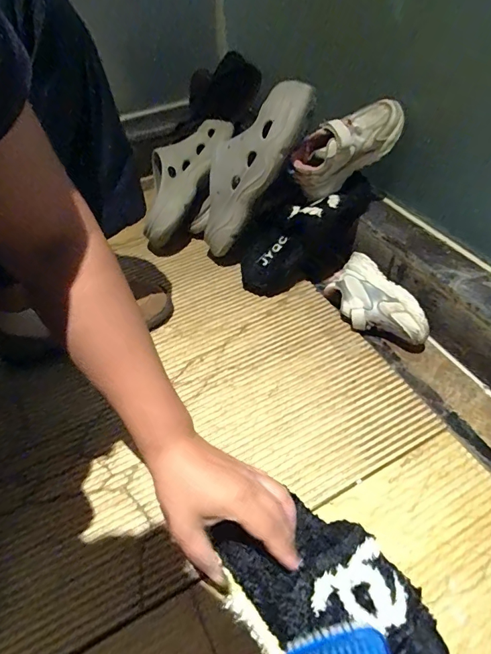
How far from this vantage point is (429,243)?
60.3 cm

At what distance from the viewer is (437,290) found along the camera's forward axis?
57.2cm

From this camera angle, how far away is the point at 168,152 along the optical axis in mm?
715

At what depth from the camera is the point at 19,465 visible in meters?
0.502

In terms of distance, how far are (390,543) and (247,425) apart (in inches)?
8.15

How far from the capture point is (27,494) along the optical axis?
48.6cm

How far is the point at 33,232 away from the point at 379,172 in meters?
0.531

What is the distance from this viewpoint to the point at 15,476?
0.494m

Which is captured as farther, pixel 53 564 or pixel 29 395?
pixel 29 395

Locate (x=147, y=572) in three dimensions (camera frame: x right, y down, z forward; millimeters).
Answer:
(-101, 255, 430)

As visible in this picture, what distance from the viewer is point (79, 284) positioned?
0.352 m

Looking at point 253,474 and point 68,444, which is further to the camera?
point 68,444

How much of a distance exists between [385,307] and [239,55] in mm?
621

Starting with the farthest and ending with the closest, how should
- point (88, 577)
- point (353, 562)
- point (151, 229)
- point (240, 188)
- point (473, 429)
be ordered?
point (151, 229) > point (240, 188) > point (473, 429) > point (88, 577) > point (353, 562)

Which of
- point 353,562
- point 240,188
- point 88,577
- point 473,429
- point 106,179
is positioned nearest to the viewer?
point 353,562

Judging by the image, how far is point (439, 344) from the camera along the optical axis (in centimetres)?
60.7

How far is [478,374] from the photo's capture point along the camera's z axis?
565mm

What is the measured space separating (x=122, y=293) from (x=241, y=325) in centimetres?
28.6

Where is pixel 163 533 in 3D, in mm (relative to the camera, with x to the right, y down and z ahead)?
(-90, 227, 456)

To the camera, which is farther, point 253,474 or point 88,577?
point 88,577

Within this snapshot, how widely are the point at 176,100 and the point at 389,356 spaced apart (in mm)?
748

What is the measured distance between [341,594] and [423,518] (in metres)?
0.159

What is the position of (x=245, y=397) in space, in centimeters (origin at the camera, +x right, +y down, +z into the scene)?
(0.0, 9.5, 56.3)
